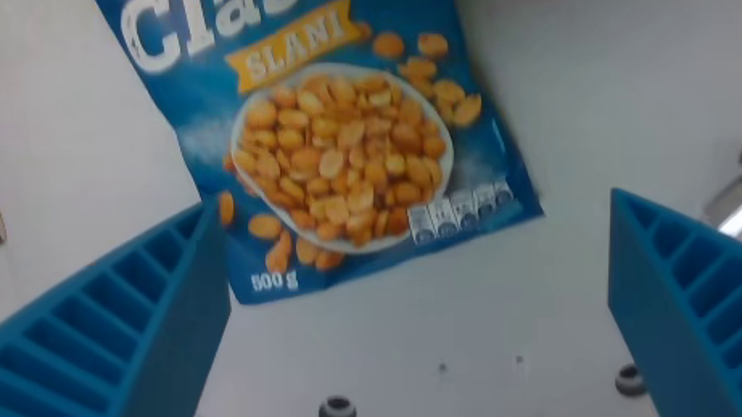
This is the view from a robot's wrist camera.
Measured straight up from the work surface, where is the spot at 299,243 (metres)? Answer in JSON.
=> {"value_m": 0.021}
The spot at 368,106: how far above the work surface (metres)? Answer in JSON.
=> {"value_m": 0.033}
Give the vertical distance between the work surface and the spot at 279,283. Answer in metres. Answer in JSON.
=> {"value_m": 0.023}
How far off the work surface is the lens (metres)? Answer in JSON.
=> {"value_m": 0.389}
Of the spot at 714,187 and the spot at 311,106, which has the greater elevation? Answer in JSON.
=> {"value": "spot at 311,106"}
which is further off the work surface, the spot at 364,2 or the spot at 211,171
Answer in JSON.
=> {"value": "spot at 364,2"}
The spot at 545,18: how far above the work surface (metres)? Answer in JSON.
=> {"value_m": 0.000}
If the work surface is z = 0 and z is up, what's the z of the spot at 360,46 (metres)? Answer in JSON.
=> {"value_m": 0.039}
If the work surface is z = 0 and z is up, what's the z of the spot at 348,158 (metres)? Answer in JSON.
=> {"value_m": 0.027}
